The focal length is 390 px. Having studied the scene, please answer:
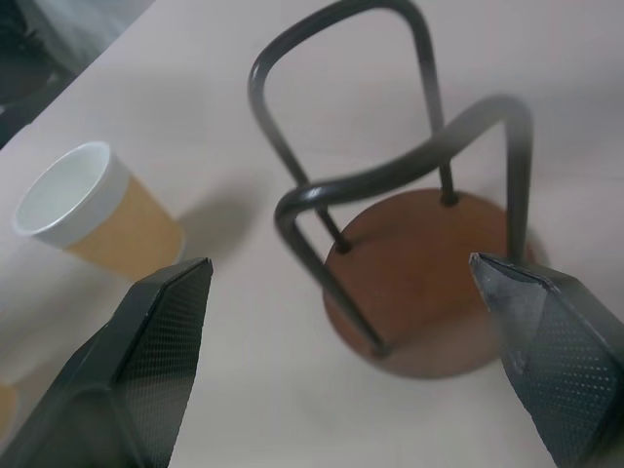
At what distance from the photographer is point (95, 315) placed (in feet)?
1.000

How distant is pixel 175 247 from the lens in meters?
0.284

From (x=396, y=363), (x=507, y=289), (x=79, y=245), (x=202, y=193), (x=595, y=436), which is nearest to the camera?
(x=595, y=436)

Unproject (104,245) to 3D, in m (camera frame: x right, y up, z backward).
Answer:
(-0.134, -0.007, -0.254)

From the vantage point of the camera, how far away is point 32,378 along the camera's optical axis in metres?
0.291

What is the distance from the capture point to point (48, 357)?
29.9 centimetres

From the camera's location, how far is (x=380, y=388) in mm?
183

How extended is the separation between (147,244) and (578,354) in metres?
0.260

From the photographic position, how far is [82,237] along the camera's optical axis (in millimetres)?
242

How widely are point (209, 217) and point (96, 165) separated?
0.292 feet

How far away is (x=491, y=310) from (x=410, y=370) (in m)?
0.097

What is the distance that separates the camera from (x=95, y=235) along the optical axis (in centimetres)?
24.6

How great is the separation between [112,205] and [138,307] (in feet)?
0.656

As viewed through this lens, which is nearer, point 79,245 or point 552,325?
point 552,325

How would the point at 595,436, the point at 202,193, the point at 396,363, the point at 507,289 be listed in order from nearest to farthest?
1. the point at 595,436
2. the point at 507,289
3. the point at 396,363
4. the point at 202,193

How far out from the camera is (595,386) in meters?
0.061

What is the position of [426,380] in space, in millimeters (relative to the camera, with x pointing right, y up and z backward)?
(55, -68, -177)

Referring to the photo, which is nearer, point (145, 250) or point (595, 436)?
point (595, 436)

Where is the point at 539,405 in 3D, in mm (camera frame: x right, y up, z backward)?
(46, -34, -75)

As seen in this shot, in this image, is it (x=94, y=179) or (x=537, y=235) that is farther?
(x=94, y=179)

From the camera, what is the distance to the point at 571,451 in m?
0.067

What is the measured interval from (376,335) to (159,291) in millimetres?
133
